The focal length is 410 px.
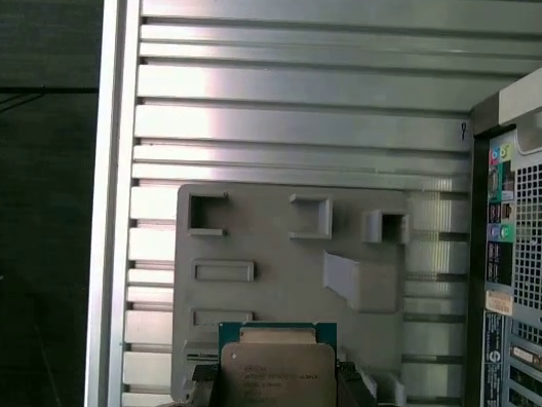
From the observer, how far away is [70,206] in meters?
1.218

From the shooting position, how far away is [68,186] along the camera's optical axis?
4.011 feet

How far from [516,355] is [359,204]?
0.188 meters

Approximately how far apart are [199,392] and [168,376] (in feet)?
0.927

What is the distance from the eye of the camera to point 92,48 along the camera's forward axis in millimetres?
1262

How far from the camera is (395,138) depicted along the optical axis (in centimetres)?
40.4

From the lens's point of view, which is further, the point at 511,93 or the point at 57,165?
the point at 57,165

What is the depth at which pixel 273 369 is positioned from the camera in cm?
14.8

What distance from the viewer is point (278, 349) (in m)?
0.149

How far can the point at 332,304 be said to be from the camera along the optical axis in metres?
0.385

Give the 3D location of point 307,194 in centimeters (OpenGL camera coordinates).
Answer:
(3.1, 0.7, -35.3)

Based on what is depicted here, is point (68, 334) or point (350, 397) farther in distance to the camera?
point (68, 334)

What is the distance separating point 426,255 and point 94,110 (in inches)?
44.94

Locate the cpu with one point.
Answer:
(277,386)

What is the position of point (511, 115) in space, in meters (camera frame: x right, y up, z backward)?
(0.192, 0.070, -0.334)

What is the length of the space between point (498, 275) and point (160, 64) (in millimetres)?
371

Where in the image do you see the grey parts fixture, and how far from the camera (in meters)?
[285,268], 0.385 meters

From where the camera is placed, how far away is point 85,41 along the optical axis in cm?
126.3

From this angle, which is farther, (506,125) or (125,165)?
(125,165)
